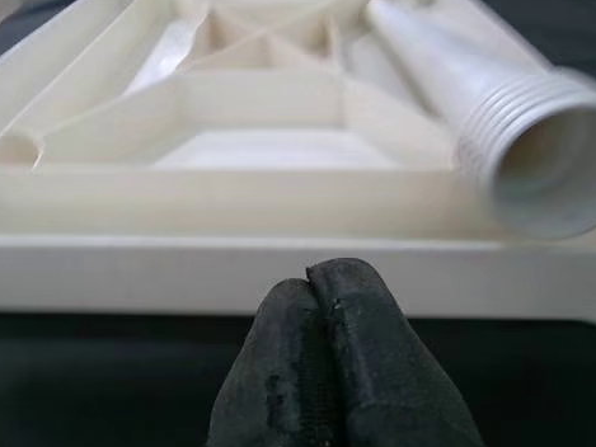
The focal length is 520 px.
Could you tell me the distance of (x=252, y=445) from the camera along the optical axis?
58mm

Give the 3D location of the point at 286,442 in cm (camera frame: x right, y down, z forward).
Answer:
(-0.1, 2.4, 5.6)

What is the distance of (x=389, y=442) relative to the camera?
57 millimetres

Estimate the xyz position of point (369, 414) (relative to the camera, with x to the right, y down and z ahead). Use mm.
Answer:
(8, 22, 59)

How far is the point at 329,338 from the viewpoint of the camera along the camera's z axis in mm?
72

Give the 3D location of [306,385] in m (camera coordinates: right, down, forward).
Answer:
(0.001, 0.020, 0.063)

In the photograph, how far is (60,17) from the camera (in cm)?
32.3

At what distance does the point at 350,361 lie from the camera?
6.6 cm

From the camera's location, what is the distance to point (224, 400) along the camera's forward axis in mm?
67

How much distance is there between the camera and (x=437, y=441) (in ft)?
0.186

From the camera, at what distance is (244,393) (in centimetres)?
6.4

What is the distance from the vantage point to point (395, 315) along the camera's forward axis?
73 millimetres
